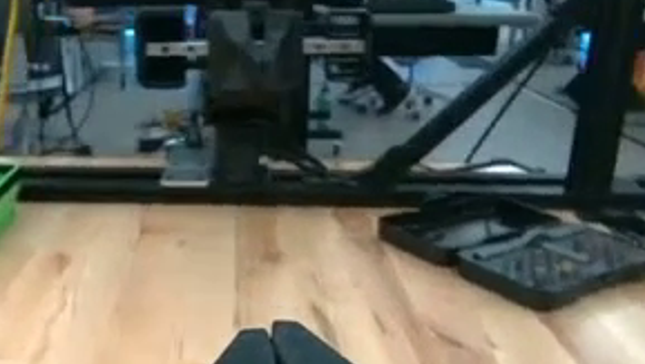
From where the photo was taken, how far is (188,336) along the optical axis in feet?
1.635

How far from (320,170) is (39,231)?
30.9 centimetres

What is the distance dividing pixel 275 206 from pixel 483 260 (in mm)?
247

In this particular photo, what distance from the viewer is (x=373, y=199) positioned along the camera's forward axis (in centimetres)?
78.7

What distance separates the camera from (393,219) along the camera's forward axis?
710 mm

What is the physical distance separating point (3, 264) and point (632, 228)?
64.8 centimetres

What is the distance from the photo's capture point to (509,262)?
2.008 feet

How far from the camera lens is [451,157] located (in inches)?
36.69

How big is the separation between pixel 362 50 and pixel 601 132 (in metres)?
0.316

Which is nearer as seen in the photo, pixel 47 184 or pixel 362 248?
pixel 362 248

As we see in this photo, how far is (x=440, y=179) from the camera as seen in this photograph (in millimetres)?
842

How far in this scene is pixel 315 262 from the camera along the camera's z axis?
0.636 metres

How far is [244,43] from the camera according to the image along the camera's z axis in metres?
0.557

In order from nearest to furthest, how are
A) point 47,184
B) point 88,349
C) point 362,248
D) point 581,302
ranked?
point 88,349 → point 581,302 → point 362,248 → point 47,184

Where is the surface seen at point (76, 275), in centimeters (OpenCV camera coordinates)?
(-20.7, 7.9, 58.4)

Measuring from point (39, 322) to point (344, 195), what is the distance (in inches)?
15.03

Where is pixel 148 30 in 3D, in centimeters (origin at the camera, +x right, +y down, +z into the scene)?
(-13.9, -12.0, 56.9)

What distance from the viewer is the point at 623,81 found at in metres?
0.775

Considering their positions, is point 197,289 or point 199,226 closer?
point 197,289

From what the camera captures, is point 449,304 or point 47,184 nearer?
point 449,304

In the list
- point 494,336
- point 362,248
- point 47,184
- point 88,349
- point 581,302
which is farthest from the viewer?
point 47,184

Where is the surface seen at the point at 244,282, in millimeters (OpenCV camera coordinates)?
(-65, 83, 591)

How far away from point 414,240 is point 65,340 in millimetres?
325
